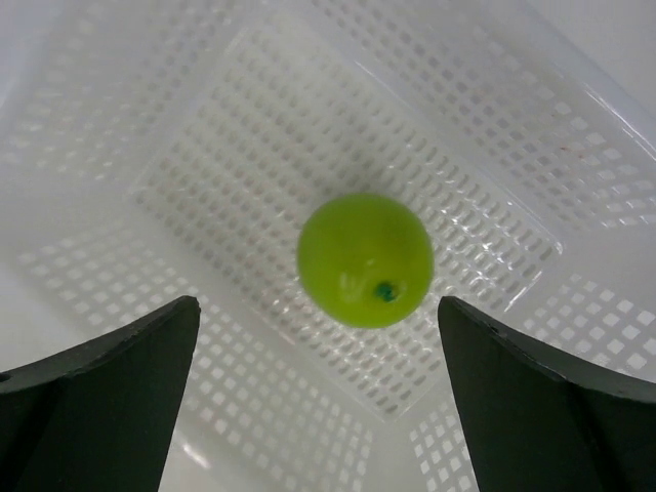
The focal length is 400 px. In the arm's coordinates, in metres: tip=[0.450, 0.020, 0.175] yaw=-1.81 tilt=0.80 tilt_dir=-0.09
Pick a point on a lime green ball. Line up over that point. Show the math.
Lime green ball: at (365, 251)
Going straight down, the gripper lands at: (338, 276)
Offset right in the image ≈ 0.014 m
Offset up in the image ≈ 0.014 m
Image right, in the arm's axes = (cos(yaw), sin(yaw)) = (cos(-1.81), sin(-1.81)) = (-0.237, -0.972)
Image up, in the arm's axes = (-sin(yaw), cos(yaw)) = (0.972, -0.237)
Move = offset right · image right + offset up · image up = 0.014 · (-0.237, -0.972) + 0.014 · (0.972, -0.237) = (0.010, -0.017) m
Target = tip + move = (0.450, 0.020) + (0.010, -0.017) = (0.460, 0.003) m
Distance to move = √(0.010² + (-0.017)²) = 0.01972 m
Lined up before moving (within 0.02 m)? 0.01972 < 0.02, so yes
